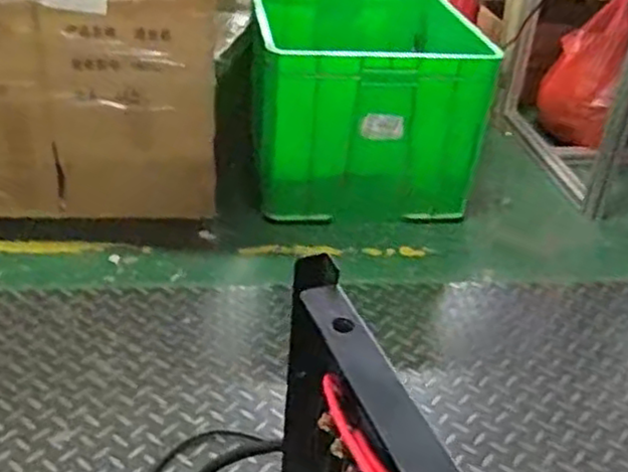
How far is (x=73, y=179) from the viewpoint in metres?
1.39

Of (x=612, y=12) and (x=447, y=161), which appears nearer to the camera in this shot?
(x=447, y=161)

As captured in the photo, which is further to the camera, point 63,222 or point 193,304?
point 63,222

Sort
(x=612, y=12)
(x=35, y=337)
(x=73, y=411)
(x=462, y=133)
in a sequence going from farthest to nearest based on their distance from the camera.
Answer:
(x=612, y=12)
(x=462, y=133)
(x=35, y=337)
(x=73, y=411)

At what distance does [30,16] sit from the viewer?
121.6cm

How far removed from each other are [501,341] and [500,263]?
0.822 feet

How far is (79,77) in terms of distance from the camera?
1287mm

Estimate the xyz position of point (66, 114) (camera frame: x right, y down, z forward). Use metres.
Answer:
(-0.477, -0.235, 1.328)

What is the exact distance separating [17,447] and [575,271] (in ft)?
3.67

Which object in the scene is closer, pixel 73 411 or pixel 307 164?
pixel 73 411

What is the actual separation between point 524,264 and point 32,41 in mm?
1069

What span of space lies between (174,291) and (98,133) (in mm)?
340

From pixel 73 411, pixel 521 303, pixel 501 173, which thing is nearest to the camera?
pixel 73 411

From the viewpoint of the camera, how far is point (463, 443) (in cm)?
109.4

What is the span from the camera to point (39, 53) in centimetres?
126.7

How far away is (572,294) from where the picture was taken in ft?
4.71

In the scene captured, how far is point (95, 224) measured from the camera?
1.45m

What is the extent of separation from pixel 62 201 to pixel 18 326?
296 mm

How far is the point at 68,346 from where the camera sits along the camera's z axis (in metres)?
1.19

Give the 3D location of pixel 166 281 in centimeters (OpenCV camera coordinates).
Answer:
(-29.4, 8.9, 137.8)

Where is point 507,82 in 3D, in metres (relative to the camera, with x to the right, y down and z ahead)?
(0.582, -0.463, 2.122)

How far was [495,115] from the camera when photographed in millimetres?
2195

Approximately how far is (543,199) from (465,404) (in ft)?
2.67
